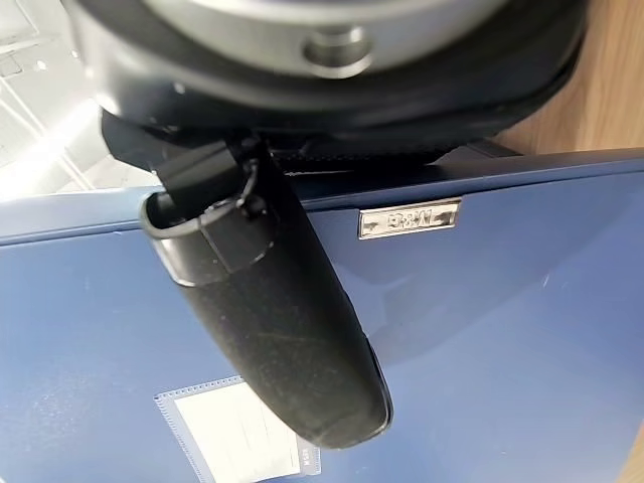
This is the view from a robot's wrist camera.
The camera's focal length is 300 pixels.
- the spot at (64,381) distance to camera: 11.6 cm
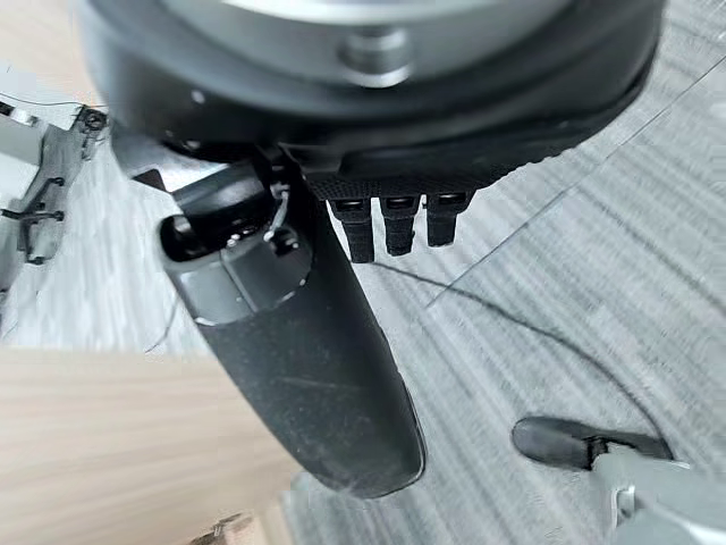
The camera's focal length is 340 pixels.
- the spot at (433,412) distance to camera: 62.0 cm
